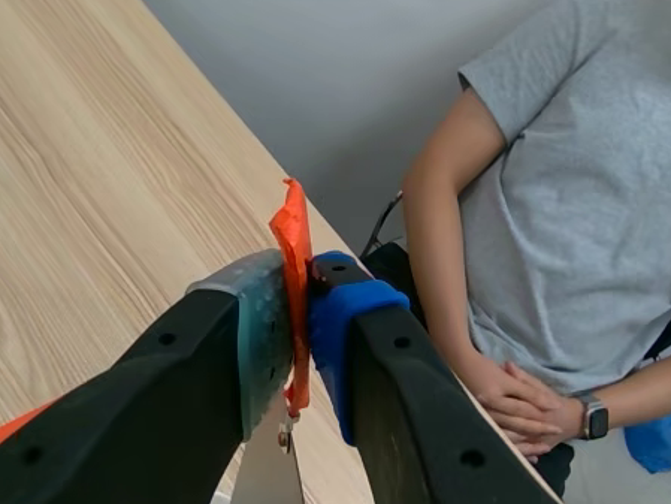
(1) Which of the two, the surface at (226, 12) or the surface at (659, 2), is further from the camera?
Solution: surface at (226, 12)
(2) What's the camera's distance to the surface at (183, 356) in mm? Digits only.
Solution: 84
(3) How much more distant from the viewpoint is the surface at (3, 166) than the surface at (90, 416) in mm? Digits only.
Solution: 411
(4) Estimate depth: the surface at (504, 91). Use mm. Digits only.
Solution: 804
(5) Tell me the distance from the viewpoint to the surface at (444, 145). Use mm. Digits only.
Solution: 837
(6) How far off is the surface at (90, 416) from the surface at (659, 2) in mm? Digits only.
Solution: 898
